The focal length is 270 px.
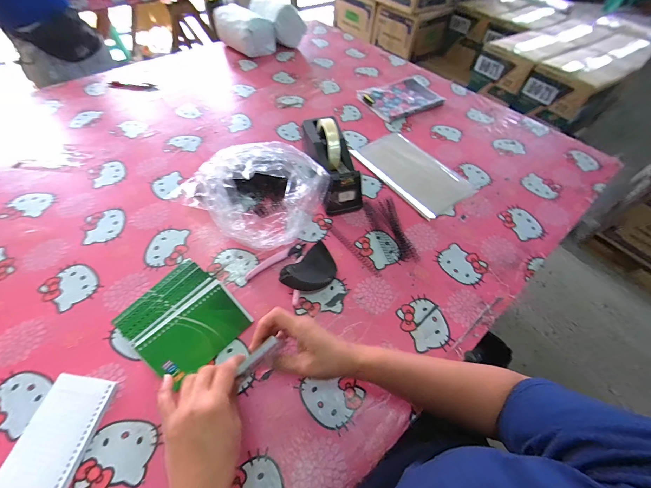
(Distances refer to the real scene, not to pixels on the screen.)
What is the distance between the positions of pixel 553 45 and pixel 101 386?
1941 millimetres

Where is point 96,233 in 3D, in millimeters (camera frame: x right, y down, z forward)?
(-424, -20, 508)

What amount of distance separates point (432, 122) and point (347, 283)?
1.838ft

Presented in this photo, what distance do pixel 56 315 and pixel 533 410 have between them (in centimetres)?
64.5

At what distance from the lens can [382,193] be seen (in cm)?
59.0

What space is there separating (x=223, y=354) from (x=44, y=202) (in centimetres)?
50.3

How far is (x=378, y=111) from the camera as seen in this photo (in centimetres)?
76.7

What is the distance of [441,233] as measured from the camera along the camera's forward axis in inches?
21.27

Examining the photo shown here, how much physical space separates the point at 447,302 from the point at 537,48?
5.136ft

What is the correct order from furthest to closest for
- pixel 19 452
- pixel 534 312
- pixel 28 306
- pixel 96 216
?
pixel 534 312 > pixel 96 216 > pixel 28 306 > pixel 19 452

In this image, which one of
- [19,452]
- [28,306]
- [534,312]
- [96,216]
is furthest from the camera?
[534,312]

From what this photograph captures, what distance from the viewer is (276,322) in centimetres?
32.3

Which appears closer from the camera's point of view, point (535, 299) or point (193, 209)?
point (193, 209)

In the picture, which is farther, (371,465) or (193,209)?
(193,209)

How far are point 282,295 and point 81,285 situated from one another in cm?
33.0

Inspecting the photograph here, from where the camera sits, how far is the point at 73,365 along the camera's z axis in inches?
15.13

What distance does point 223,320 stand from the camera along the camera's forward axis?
412mm

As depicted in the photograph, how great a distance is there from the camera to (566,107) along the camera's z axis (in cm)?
118.5

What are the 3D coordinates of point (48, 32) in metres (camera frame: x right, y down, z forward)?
(-1.071, -0.818, 1.062)

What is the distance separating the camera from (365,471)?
1.098 ft

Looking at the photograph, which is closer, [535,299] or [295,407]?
[295,407]

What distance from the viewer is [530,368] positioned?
3.935 ft

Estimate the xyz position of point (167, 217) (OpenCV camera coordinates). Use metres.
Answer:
(-0.309, -0.052, 0.537)
